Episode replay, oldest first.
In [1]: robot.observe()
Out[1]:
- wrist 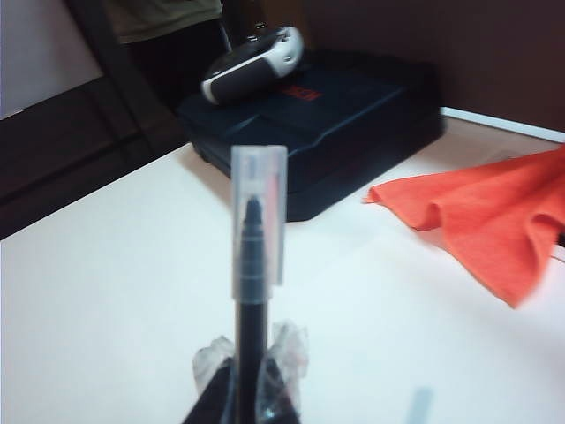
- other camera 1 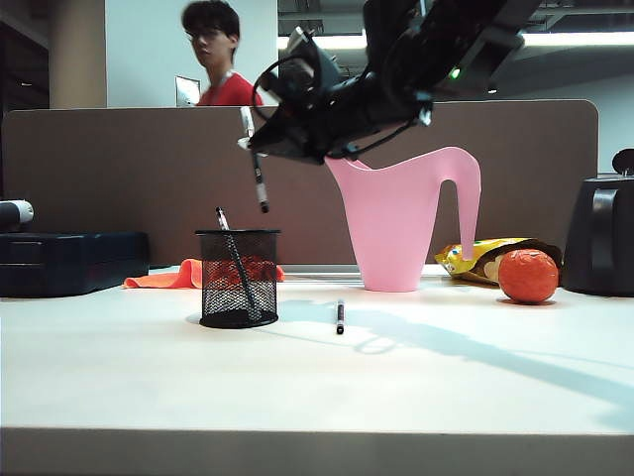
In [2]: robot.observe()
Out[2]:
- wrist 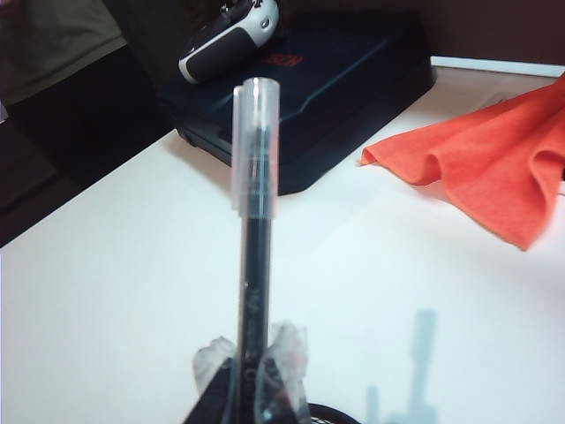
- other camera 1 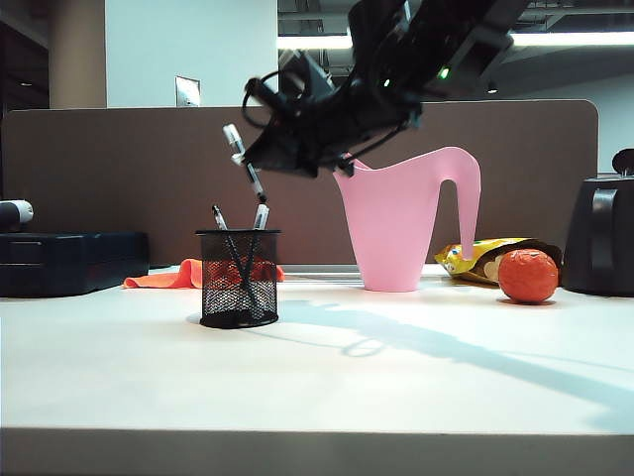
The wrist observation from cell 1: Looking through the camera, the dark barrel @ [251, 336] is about 94 mm away.
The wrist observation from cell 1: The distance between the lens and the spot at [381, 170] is 503 mm.
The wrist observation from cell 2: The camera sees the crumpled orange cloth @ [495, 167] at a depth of 358 mm.
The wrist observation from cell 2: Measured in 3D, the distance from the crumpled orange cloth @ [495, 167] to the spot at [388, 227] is 107 mm.
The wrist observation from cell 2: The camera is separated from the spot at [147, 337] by 388 mm.
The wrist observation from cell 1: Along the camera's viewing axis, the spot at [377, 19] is 559 mm out.
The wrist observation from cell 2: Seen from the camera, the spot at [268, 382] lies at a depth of 86 mm.
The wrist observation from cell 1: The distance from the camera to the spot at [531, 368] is 270 mm.
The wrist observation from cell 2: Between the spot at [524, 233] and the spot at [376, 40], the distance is 276 mm.
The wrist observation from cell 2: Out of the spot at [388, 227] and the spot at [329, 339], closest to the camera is the spot at [329, 339].
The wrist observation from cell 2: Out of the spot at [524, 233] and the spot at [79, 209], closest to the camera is the spot at [524, 233].
